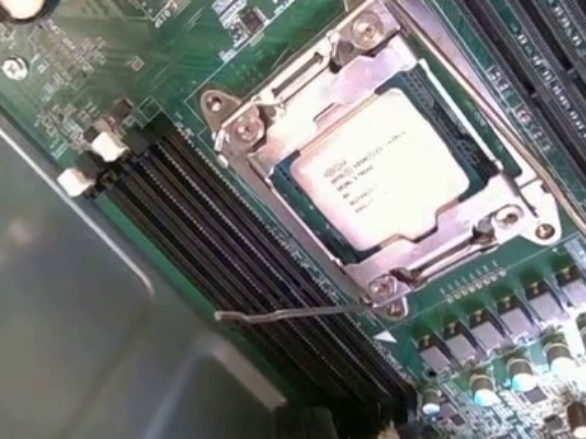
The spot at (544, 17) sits 158 millimetres from the camera.
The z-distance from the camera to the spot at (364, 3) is 163 millimetres.
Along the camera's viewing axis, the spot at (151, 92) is 191 millimetres out.
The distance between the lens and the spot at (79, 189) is 192 millimetres.
